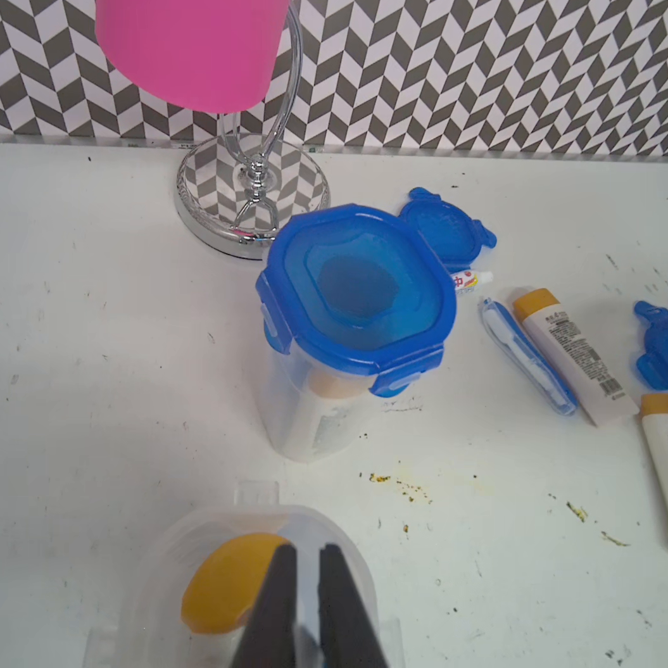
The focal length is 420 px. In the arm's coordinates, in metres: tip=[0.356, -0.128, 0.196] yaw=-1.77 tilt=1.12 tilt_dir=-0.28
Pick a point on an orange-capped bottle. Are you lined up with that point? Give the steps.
Orange-capped bottle: pixel (230, 586)
Spot straight below the gripper: (241, 618)
Gap right in the image ≈ -0.012 m
Gap up in the image ≈ -0.001 m
Image right, in the arm's axes = (cos(yaw), sin(yaw)) = (cos(-1.77), sin(-1.77)) = (-0.198, -0.980)
Image up, in the arm's axes = (-sin(yaw), cos(yaw)) = (0.980, -0.198)
Move = gap right × image right + gap up × image up = -0.012 × (-0.198, -0.980) + (-0.001) × (0.980, -0.198) = (0.001, 0.012) m
New position = tip + move = (0.356, -0.128) + (0.001, 0.012) = (0.357, -0.116) m
Length of the move = √(0.001² + 0.012²) = 0.012 m
Lined up (within 0.02 m)? 0.012 < 0.02, so yes
